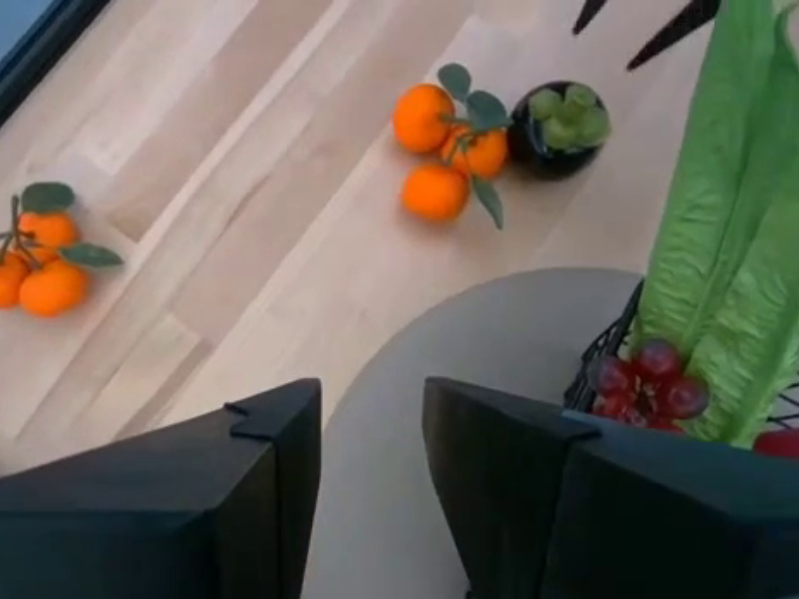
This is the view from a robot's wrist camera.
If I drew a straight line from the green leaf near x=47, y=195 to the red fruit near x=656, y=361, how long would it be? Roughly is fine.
Roughly 378 mm

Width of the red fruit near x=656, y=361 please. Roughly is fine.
Roughly 18 mm

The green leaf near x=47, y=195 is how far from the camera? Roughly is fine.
Roughly 385 mm

